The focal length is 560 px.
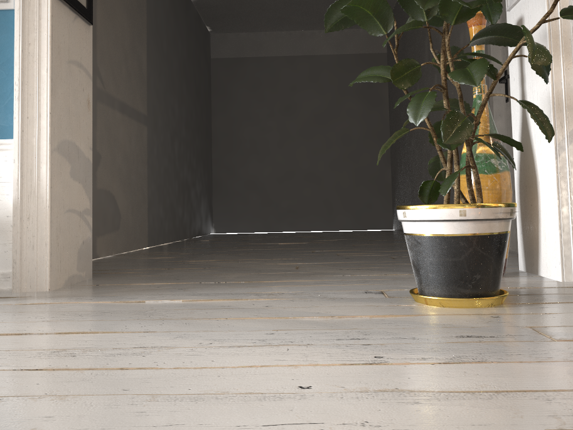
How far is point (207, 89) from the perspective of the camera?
25.9ft

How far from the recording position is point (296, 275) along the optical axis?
2.51 m

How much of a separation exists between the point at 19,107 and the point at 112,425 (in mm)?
1754

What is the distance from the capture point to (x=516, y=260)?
9.77 feet

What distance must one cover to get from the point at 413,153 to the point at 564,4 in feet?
13.9

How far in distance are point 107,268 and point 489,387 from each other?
8.34 ft

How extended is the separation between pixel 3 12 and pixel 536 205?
2.31 metres

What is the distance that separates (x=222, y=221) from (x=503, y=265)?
676 cm

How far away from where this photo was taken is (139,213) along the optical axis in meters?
4.73

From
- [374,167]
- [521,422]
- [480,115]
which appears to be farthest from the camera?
[374,167]

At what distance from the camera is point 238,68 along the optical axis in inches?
323

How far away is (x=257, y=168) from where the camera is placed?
8194 millimetres

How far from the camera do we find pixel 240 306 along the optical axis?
1721 millimetres

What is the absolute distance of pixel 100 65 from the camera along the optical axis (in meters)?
3.85

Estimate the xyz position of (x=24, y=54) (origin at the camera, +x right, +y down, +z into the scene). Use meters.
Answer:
(-1.03, -0.63, 2.16)

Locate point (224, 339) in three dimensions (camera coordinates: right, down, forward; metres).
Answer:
(-0.14, 0.28, 1.28)

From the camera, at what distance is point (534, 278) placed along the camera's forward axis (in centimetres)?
220

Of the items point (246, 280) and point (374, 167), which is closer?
point (246, 280)

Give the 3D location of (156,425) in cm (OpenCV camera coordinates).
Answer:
(-17, 28, 76)

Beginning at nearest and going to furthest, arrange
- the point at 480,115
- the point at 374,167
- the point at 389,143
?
1. the point at 480,115
2. the point at 389,143
3. the point at 374,167

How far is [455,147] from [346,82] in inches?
266

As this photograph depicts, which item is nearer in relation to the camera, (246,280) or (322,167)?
(246,280)

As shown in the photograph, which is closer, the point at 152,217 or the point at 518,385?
the point at 518,385
